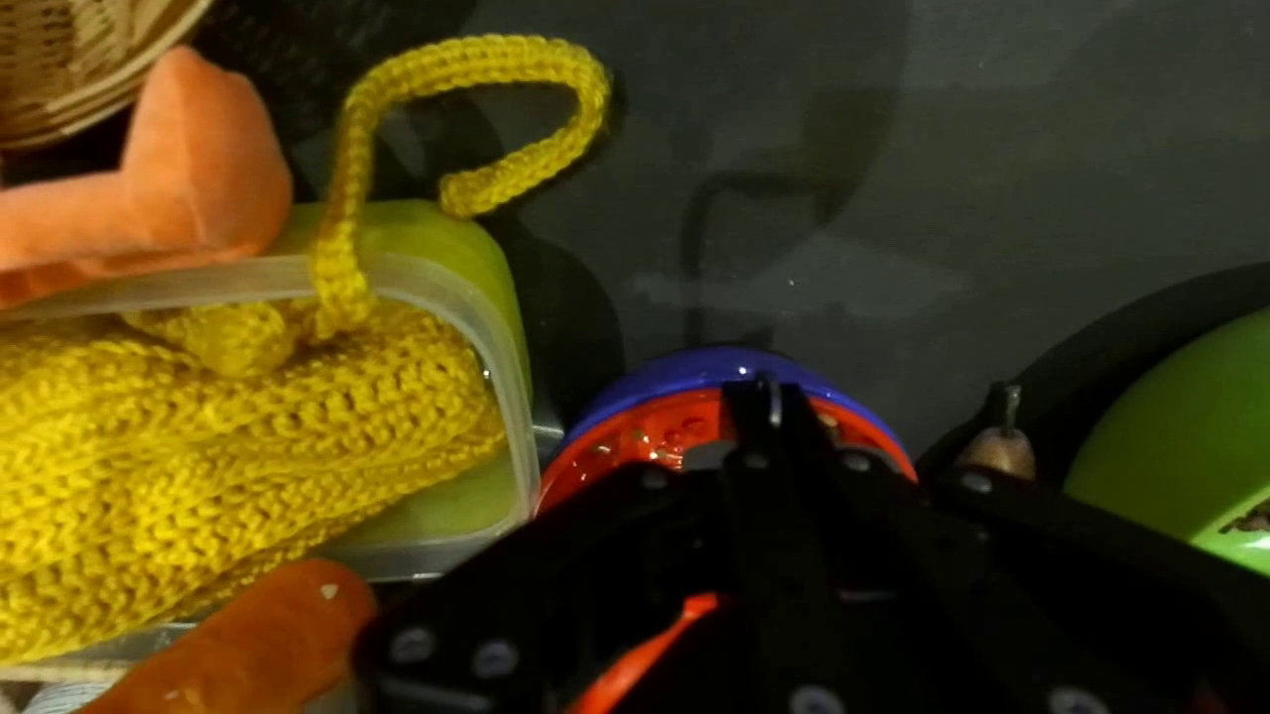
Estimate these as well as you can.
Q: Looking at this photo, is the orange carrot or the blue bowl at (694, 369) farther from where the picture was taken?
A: The blue bowl.
